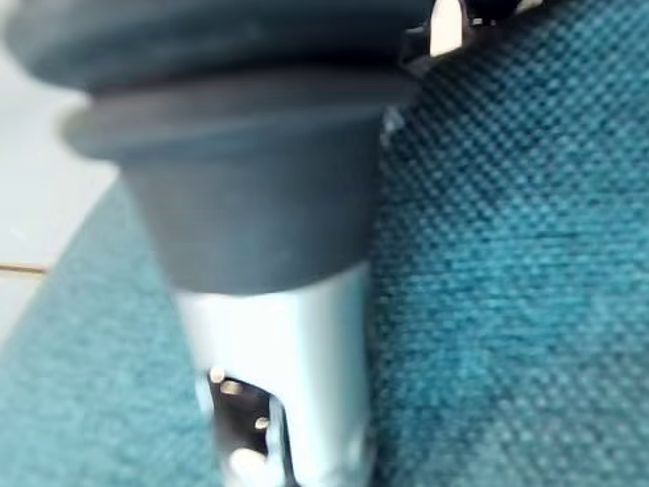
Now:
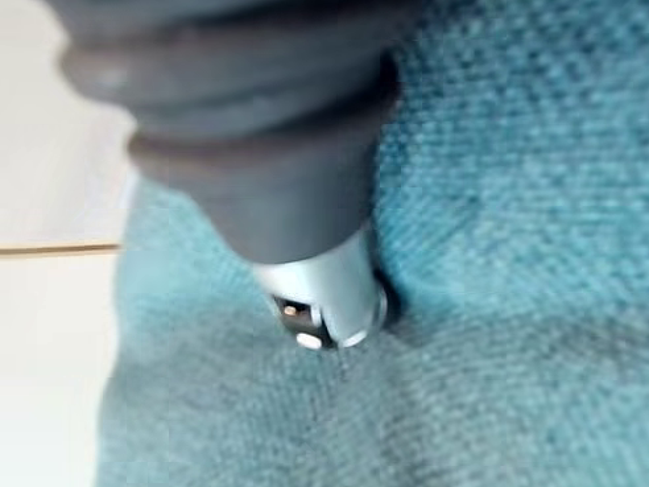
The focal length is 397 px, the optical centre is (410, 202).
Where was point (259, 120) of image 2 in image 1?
moved
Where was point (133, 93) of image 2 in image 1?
moved
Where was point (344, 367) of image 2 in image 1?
out of view
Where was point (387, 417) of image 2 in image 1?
out of view
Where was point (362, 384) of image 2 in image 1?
out of view
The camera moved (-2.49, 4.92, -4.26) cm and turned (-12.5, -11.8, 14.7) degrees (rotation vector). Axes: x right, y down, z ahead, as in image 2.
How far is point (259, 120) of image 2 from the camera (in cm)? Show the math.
Match in image 1: it moved, so can't triangulate
Estimated depth ≈ 7.2 cm
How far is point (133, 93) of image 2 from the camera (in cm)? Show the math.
Match in image 1: it moved, so can't triangulate
Estimated depth ≈ 6.8 cm
